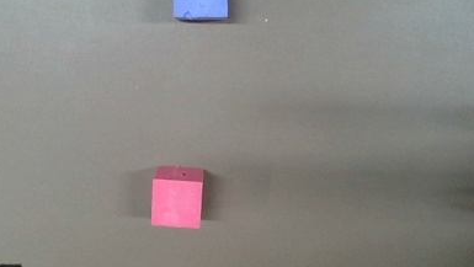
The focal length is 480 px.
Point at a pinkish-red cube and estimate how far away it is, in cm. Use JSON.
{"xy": [179, 185], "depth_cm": 56.9}
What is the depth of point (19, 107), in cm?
62.0
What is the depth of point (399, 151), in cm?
61.4
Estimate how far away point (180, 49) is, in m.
0.602
